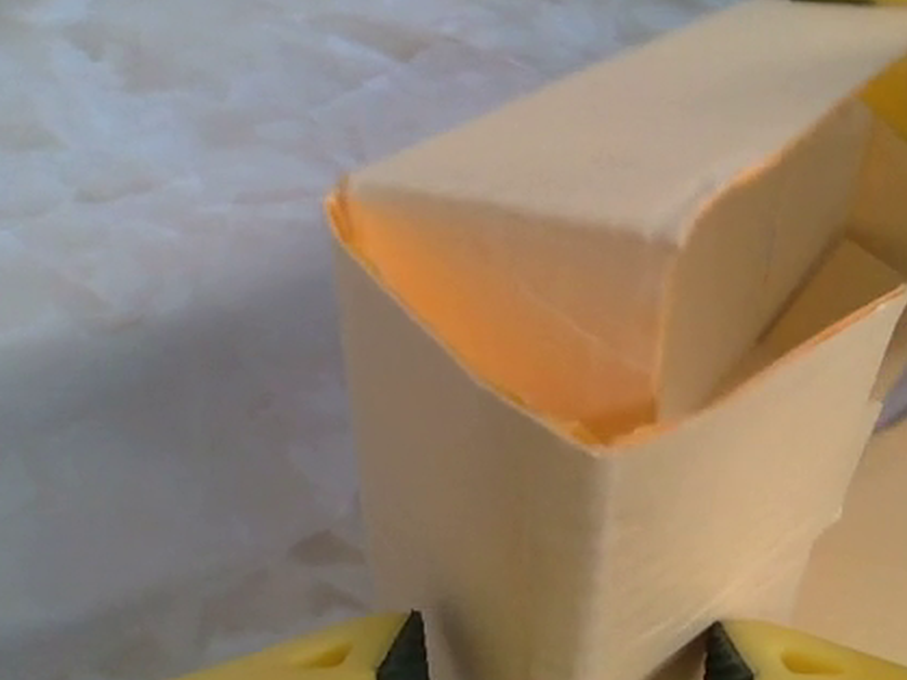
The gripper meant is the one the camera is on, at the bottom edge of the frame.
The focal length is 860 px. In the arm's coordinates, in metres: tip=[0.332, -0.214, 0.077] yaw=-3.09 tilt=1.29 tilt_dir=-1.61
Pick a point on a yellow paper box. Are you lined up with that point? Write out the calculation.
Yellow paper box: at (596, 360)
Where the gripper would land, going straight down: (566, 658)
Offset right in the image: about -0.010 m (measured in the arm's xy plane; from this camera angle, the point appears right of the landing spot)
Offset up in the image: about 0.009 m
Image right, in the arm's axes = (cos(yaw), sin(yaw)) = (cos(-3.09), sin(-3.09)) = (-0.999, -0.052)
Image up, in the arm's axes = (-sin(yaw), cos(yaw)) = (0.052, -0.999)
Move = offset right * image right + offset up * image up = -0.010 * (-0.999, -0.052) + 0.009 * (0.052, -0.999) = (0.010, -0.008) m
New position = tip + move = (0.332, -0.214) + (0.010, -0.008) = (0.342, -0.222) m
Length of the move = sqrt(0.010^2 + (-0.008)^2) = 0.013 m
Lined up (within 0.02 m)? 0.013 < 0.02, so yes
